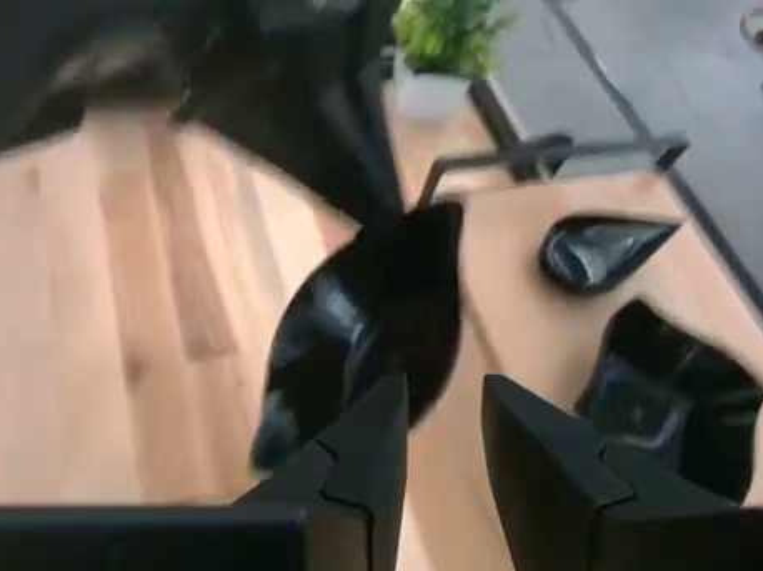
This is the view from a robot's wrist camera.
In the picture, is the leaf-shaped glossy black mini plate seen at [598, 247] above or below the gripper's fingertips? above
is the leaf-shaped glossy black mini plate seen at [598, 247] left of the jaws nope
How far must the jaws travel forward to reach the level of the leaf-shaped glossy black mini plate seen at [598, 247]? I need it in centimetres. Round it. ~22 centimetres
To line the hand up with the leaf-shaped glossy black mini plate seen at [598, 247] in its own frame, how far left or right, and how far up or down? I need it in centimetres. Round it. 11 centimetres right / 3 centimetres down
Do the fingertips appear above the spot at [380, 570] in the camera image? yep
